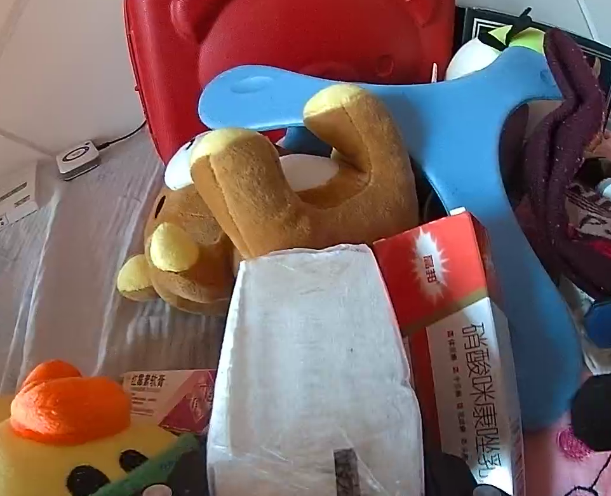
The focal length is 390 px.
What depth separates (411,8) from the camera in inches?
11.18

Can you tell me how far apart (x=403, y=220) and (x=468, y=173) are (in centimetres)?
4.5

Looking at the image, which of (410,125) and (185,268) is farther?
(410,125)

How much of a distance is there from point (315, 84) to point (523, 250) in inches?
5.47

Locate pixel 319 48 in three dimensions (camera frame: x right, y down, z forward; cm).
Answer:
(0.9, -15.8, 27.9)

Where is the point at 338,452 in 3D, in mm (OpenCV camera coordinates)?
(7, 44, 75)

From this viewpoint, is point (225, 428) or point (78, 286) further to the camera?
point (78, 286)

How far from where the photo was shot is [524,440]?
0.388 feet

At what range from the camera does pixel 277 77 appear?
0.220m

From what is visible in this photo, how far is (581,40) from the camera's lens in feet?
1.103

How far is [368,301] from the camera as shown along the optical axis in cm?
10.5

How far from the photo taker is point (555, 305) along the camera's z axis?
137mm

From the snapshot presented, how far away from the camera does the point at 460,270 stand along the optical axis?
0.119m

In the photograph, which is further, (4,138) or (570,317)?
(4,138)

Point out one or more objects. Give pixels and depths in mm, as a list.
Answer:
- brown bear plush (293, 196): 143 mm
- white plastic-wrapped tissue pack (313, 398): 86 mm
- red bear-shaped case (293, 18): 262 mm

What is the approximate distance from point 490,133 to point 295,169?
0.104 metres

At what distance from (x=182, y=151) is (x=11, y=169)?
19.70 inches

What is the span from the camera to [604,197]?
17.7 cm
